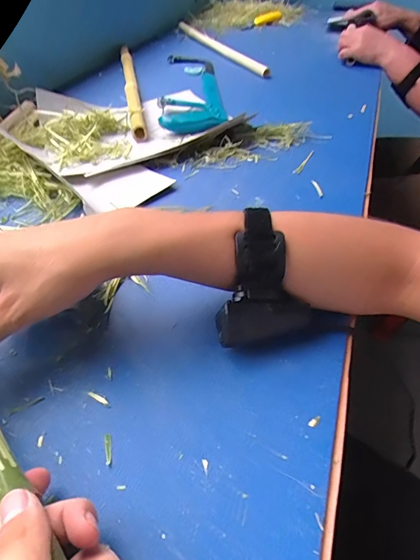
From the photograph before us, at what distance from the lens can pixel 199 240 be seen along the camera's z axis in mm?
263

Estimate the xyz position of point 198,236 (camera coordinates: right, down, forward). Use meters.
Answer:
(-0.008, -0.030, 0.262)

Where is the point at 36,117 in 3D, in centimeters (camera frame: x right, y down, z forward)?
(-26.7, -25.0, 58.6)

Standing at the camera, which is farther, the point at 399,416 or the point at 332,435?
the point at 399,416

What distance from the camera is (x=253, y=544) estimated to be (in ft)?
0.698

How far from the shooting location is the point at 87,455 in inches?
9.75

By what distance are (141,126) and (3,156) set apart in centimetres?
18.8

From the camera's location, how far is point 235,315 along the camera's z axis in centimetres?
28.2

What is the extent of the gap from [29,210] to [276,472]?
15.06 inches

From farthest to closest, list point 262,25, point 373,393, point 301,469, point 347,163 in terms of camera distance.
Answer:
point 373,393
point 262,25
point 347,163
point 301,469

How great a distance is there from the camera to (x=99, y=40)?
0.919 m

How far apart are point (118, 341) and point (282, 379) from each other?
0.134m

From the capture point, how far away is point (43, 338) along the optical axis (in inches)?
12.40

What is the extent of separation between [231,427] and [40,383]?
0.146 meters

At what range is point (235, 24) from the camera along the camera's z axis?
104.6cm

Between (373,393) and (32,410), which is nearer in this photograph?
(32,410)

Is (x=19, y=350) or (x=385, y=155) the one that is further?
(x=385, y=155)

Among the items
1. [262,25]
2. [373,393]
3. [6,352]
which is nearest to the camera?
[6,352]

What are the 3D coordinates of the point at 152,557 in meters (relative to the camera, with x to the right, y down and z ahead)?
(-0.032, 0.152, 0.209)

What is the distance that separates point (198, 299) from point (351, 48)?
712 mm

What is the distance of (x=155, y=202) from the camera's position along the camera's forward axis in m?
0.463

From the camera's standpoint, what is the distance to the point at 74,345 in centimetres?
30.9

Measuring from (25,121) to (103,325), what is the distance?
43.3 cm
